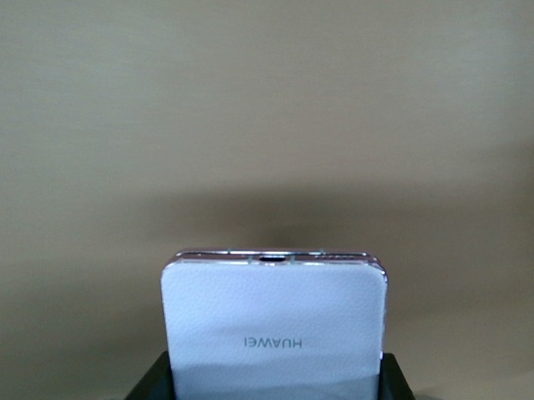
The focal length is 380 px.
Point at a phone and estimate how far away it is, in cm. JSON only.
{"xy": [275, 331], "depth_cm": 12.9}
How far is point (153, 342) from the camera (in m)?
0.26
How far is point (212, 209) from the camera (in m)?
0.24
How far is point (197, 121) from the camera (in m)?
0.23
